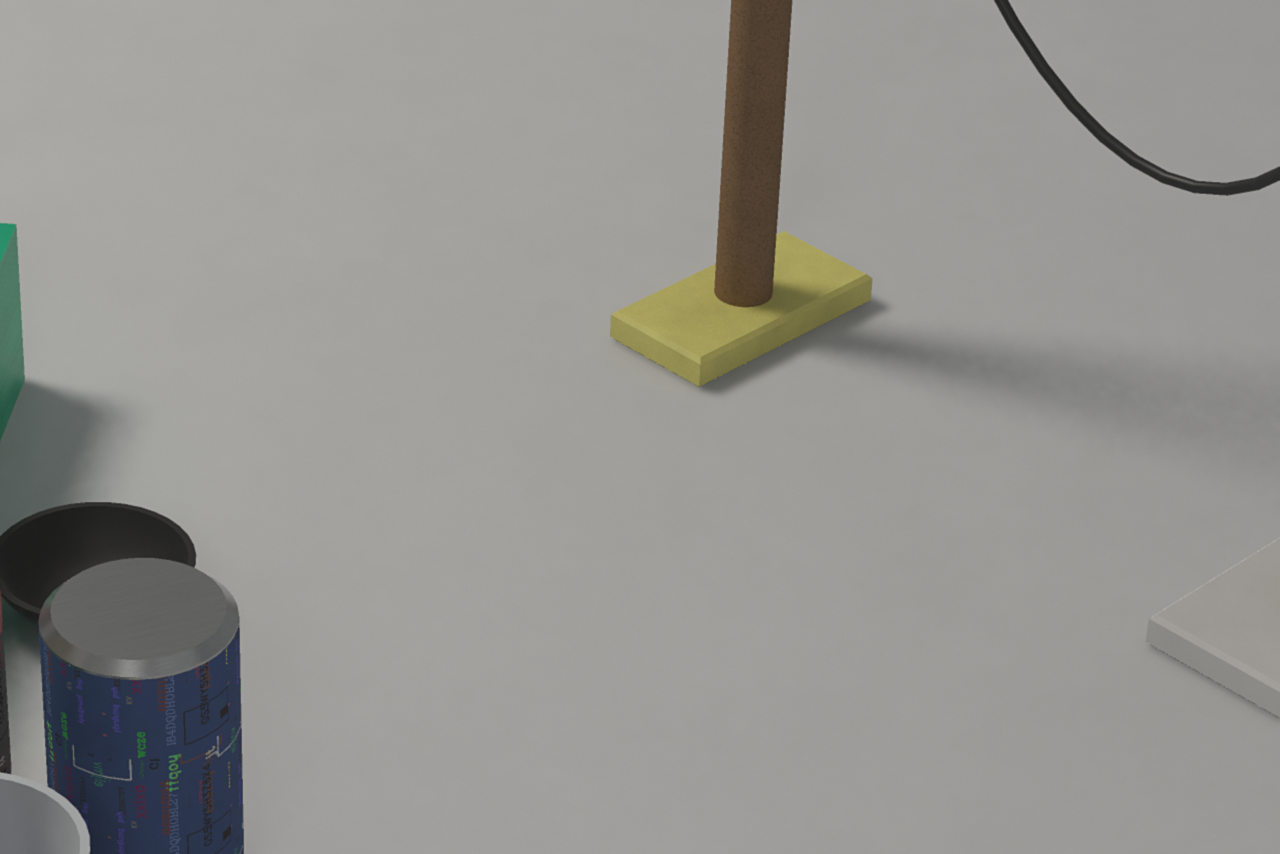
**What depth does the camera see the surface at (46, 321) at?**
around 1.67 m

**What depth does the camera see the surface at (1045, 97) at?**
around 1.88 m

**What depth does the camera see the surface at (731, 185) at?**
around 1.65 m

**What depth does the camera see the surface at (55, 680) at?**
around 1.28 m

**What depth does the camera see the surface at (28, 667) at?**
around 1.46 m

